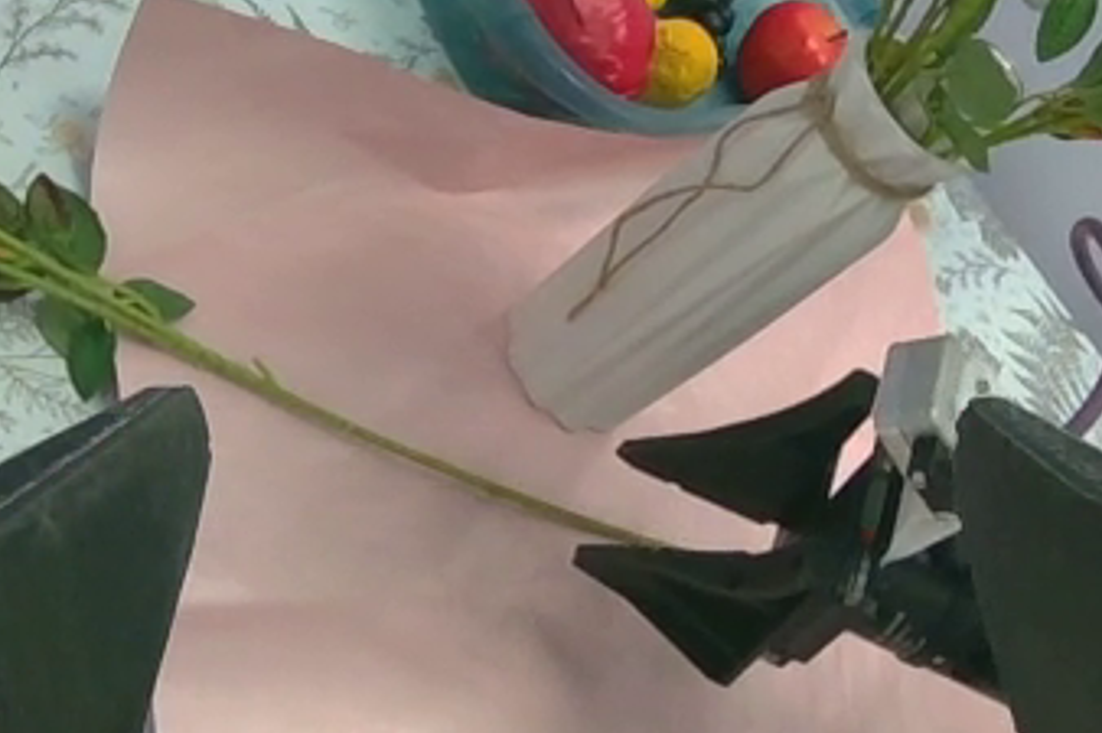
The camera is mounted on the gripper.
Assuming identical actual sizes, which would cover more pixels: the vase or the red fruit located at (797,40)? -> the vase
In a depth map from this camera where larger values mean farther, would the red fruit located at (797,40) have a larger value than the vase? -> yes
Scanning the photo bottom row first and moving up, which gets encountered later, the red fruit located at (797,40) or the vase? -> the red fruit
